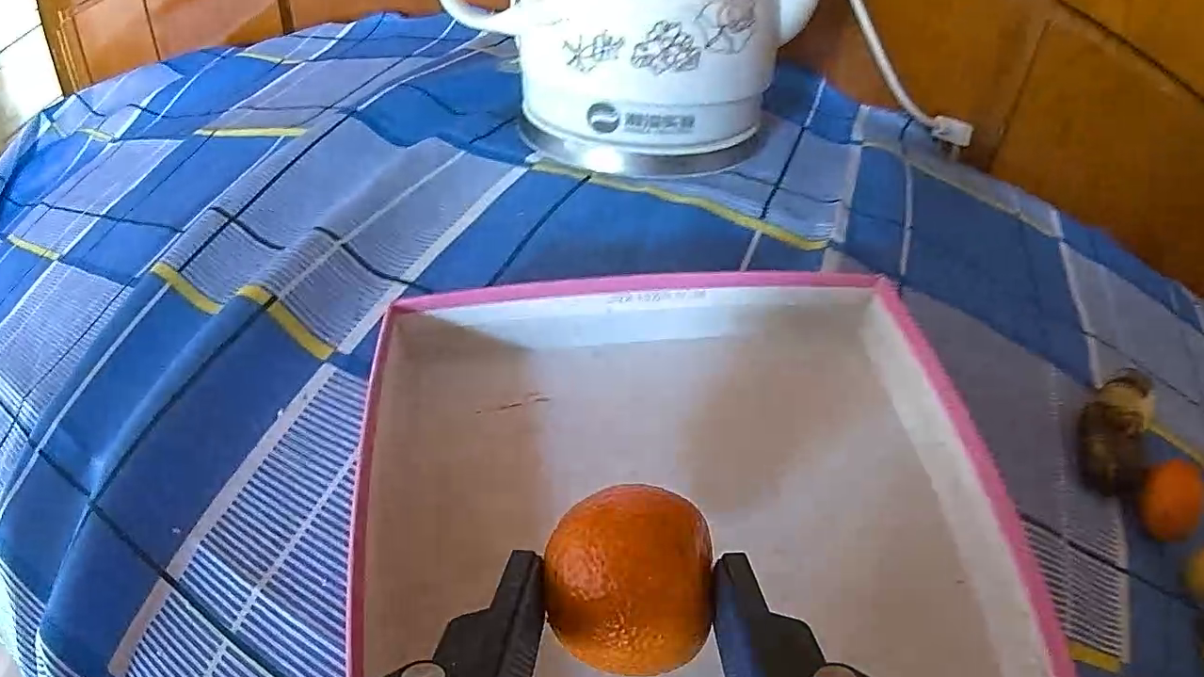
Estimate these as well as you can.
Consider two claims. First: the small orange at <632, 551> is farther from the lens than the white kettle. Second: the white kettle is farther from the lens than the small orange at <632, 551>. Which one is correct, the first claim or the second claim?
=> the second claim
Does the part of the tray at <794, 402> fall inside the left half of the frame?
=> no
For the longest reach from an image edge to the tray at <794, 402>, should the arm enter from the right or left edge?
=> left
